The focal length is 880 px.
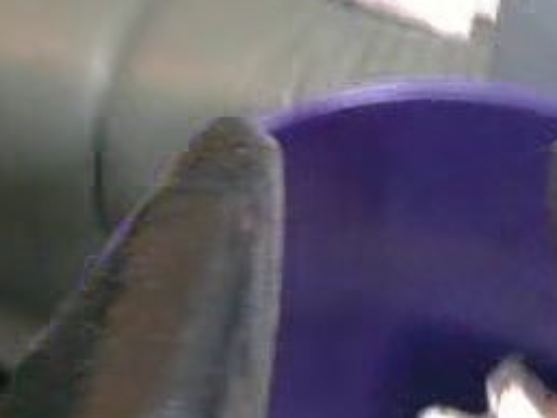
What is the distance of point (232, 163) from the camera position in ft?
0.27

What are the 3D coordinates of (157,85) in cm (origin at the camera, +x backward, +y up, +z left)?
(-66.0, 9.2, 8.9)

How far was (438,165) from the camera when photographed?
1.362ft

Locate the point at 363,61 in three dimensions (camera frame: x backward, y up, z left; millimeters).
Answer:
(-665, 112, -65)

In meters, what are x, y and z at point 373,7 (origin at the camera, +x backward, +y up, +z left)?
(-0.736, 0.171, -0.081)

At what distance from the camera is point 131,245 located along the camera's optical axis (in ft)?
0.24

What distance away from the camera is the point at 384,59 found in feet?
2.19

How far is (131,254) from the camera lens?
0.07m

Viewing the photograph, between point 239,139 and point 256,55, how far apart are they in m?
0.59

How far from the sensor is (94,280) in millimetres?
72

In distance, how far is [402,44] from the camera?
0.69m

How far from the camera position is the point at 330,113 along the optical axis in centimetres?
38.7

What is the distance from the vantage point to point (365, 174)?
0.41m
